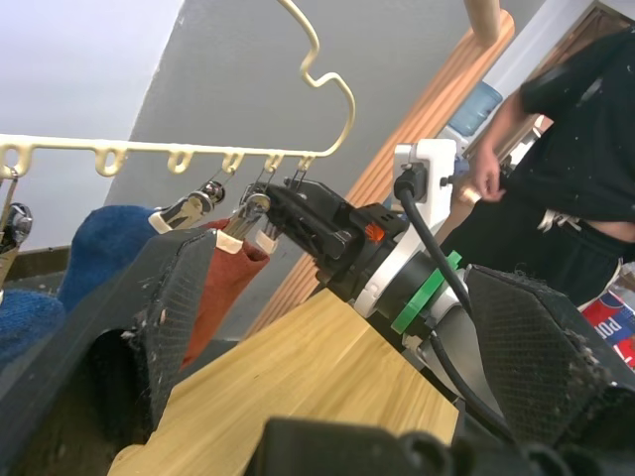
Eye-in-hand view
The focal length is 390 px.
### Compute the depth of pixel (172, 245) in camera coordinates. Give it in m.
Roughly 0.081 metres from the viewpoint.

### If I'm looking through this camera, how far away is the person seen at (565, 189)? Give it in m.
Around 0.905 metres.

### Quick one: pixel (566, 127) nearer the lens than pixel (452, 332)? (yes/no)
no

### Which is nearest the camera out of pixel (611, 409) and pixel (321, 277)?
It looks like pixel (611, 409) is nearer.

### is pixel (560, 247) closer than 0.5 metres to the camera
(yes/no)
no

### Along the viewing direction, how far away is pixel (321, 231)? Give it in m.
0.229 metres, roughly.

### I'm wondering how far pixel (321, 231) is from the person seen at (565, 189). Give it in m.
Roughly 0.893 metres in a straight line.

